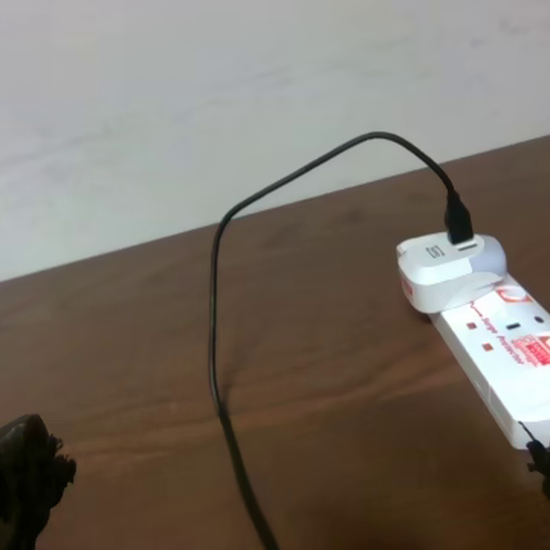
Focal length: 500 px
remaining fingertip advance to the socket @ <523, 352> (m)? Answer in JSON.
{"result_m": 0.178}

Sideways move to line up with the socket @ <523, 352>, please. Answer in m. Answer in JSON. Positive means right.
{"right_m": 0.139}

